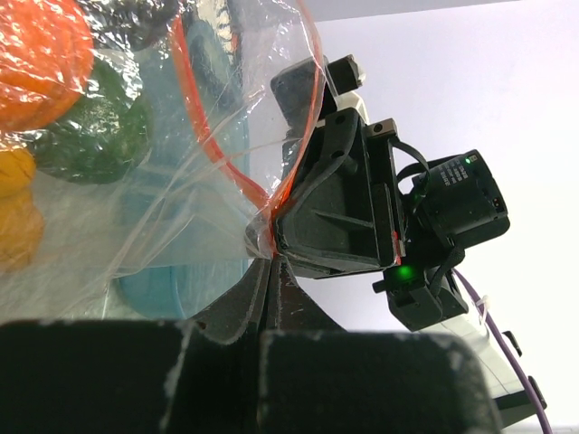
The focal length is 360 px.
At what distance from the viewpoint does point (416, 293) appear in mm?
306

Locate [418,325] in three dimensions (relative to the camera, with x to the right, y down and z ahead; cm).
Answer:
(12.2, 10.0, 32.9)

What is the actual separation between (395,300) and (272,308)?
0.253 metres

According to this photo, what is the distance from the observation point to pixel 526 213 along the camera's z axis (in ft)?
2.478

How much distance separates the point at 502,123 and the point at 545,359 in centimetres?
51.5

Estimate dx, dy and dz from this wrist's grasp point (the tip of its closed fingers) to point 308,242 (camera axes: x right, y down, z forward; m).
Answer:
(0.016, -0.007, 0.015)

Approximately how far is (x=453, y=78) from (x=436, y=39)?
0.097 meters

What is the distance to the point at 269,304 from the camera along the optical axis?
92 millimetres

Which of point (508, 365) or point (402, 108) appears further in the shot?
point (402, 108)

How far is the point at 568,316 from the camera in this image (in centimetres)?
74.4

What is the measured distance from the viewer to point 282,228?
5.77 inches

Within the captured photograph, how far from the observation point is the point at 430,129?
791 millimetres

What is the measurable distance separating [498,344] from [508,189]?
499mm

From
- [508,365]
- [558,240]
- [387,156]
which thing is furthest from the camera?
[558,240]

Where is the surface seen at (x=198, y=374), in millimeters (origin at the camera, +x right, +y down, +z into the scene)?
(-11, 19, 42)

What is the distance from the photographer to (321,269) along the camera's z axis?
7.87 inches

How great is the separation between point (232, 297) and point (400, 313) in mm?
262

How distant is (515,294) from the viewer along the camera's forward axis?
759 millimetres

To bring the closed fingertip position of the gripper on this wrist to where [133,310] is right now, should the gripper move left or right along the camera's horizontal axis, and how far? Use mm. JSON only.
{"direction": "left", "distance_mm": 158}

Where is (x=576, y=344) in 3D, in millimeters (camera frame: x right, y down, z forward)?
(608, 263, 739)

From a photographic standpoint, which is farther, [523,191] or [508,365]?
[523,191]

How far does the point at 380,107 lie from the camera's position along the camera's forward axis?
31.81 inches

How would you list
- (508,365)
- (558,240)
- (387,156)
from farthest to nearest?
(558,240) → (508,365) → (387,156)

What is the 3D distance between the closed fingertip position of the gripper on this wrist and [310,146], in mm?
101

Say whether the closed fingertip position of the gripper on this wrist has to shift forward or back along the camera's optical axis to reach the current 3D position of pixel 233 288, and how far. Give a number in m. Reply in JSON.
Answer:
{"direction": "back", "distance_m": 0.047}

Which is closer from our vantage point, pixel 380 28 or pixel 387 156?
pixel 387 156

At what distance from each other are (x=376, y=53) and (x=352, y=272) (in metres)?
0.750
